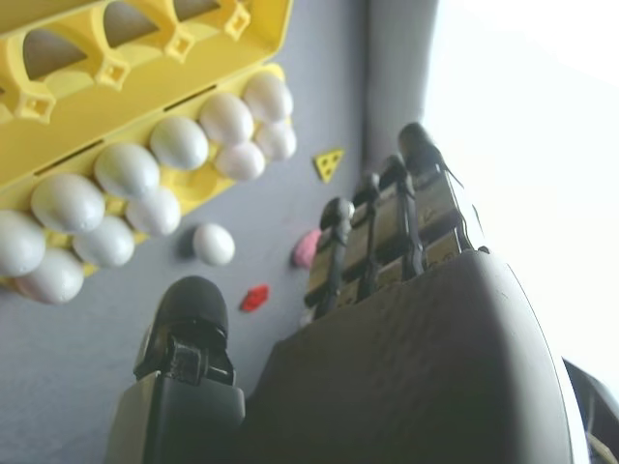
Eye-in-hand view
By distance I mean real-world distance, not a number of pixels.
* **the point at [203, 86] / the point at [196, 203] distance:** 108 millimetres
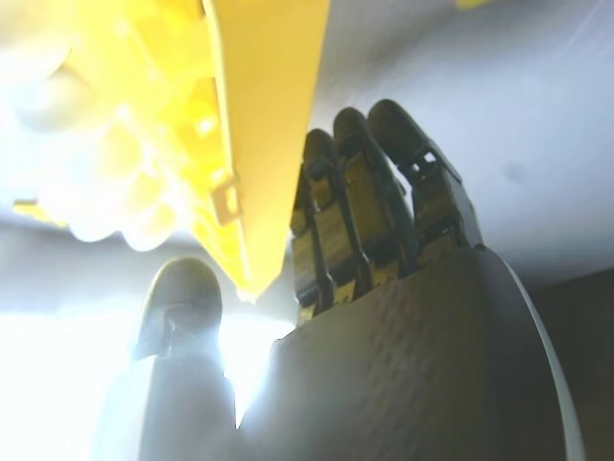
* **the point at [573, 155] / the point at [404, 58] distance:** 141 millimetres
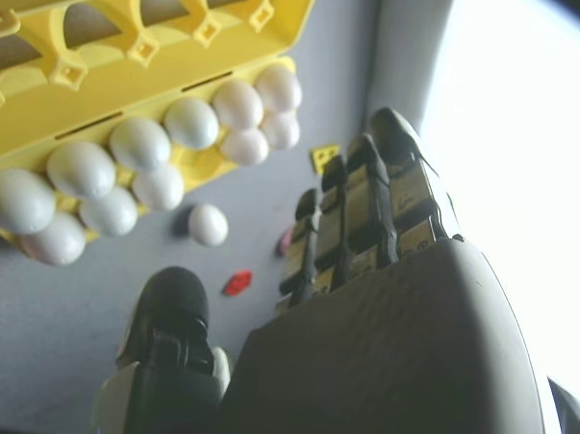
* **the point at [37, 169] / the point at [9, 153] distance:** 23 millimetres
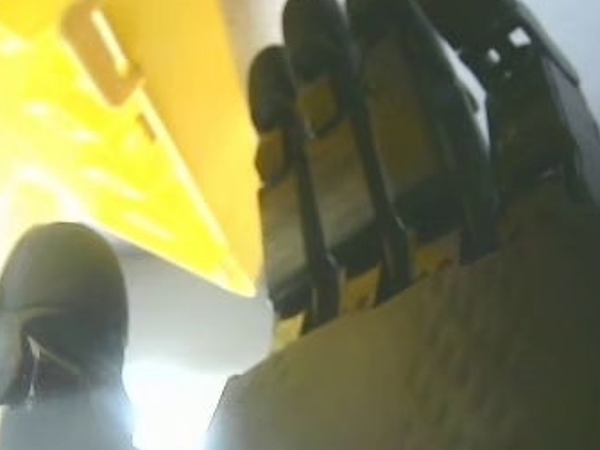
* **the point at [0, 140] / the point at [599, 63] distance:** 246 millimetres
